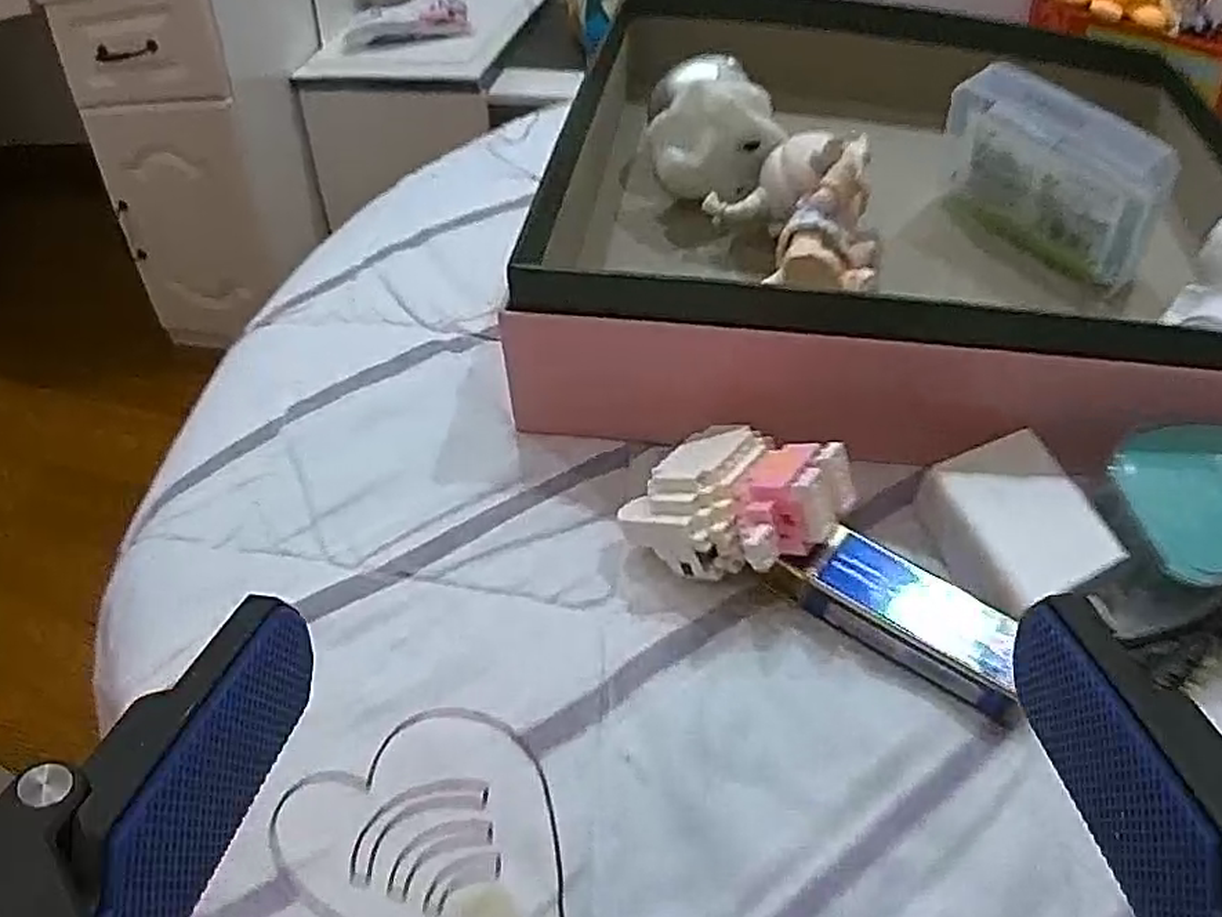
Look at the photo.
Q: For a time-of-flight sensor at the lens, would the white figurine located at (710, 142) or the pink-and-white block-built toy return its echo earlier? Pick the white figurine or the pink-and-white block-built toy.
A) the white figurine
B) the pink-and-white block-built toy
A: B)
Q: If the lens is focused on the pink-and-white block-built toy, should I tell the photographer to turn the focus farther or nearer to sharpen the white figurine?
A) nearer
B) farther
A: B)
